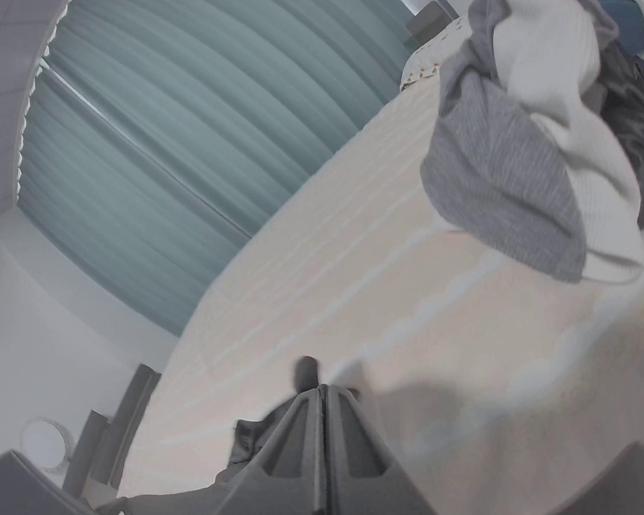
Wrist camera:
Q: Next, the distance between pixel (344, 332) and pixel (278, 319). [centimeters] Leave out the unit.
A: 14.8
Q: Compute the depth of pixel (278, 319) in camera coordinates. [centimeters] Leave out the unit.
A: 31.8
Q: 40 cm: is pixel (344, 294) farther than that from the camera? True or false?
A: false
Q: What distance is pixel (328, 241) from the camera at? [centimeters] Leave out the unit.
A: 36.2
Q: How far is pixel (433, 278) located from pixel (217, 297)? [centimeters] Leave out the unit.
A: 87.2
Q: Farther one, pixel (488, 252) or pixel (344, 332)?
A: pixel (344, 332)
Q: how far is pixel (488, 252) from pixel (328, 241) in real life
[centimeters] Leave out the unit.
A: 24.9
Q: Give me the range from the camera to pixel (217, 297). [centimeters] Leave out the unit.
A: 85.4
